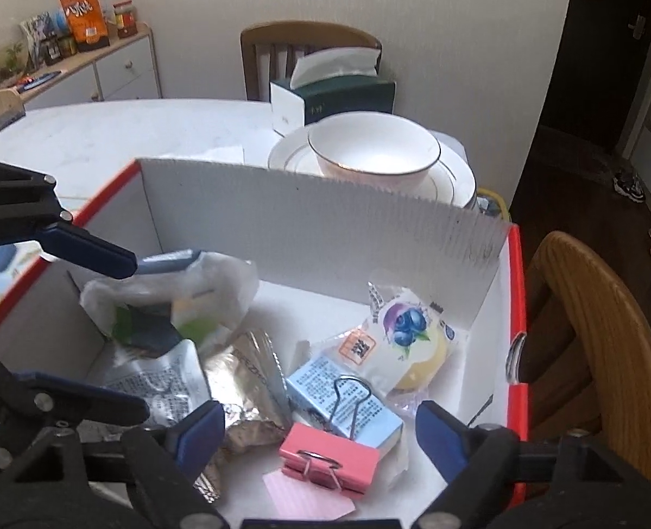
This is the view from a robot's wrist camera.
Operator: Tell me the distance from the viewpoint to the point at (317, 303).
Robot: About 32.1 cm.
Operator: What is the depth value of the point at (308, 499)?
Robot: About 20.2 cm.
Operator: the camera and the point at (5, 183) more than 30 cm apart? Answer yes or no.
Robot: No.
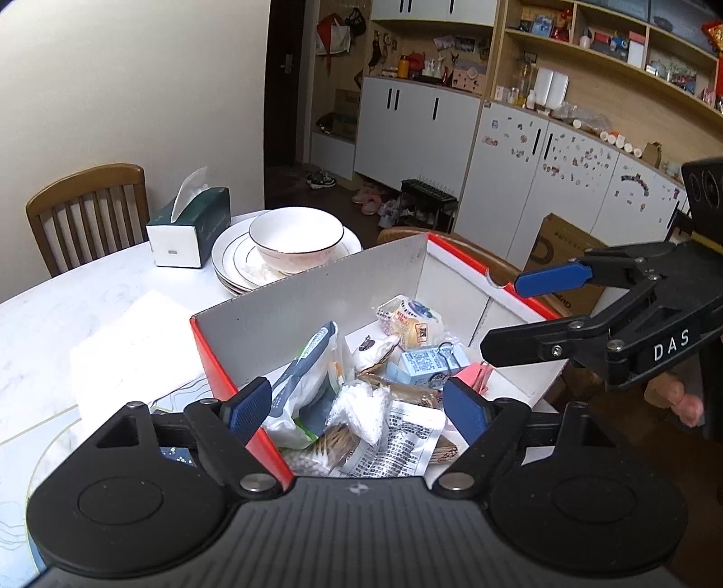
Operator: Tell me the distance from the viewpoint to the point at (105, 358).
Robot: About 31.3 cm.
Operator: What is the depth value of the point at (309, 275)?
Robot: About 30.5 cm.
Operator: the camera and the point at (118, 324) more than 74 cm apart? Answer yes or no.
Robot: No.
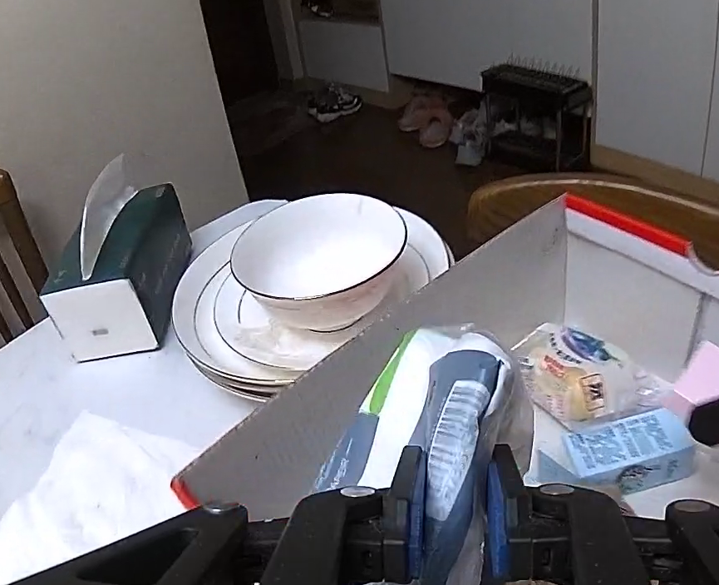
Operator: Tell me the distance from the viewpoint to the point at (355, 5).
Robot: About 257.3 cm.
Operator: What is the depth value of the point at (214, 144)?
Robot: About 134.0 cm.
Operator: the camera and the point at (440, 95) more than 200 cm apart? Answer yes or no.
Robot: Yes.
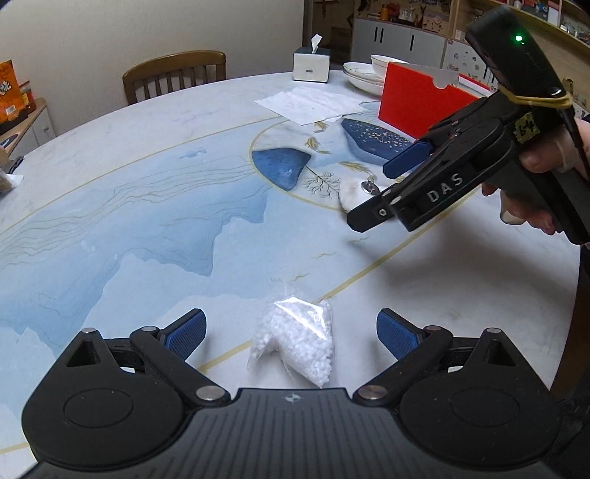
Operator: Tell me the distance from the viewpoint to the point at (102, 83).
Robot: About 80.2 cm.
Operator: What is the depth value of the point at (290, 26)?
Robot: About 110.5 cm.
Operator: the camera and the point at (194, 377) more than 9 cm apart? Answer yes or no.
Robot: No.
